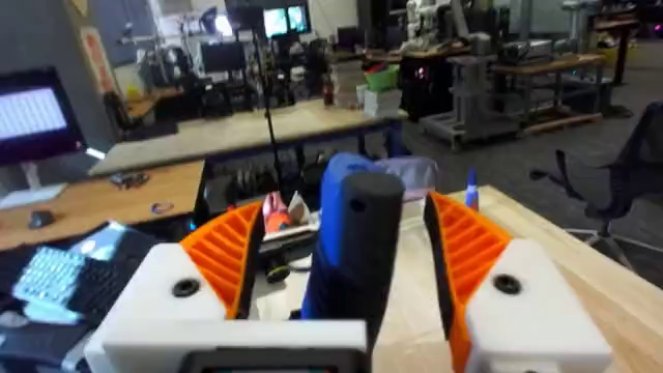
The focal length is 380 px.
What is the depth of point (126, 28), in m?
4.465
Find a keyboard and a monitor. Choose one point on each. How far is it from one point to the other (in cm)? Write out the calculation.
Keyboard: at (65, 280), depth ≈ 82.2 cm
Monitor: at (39, 133), depth ≈ 171.5 cm
Offset in the image plane ≈ 87.0 cm
Depth offset = 171.5 − 82.2 = 89.3 cm
Straight-line distance = √(offset in the image plane² + depth offset²) = √(87.0² + 89.3²) = 124.7 cm
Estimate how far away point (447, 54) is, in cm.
472.2
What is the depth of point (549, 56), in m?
4.625
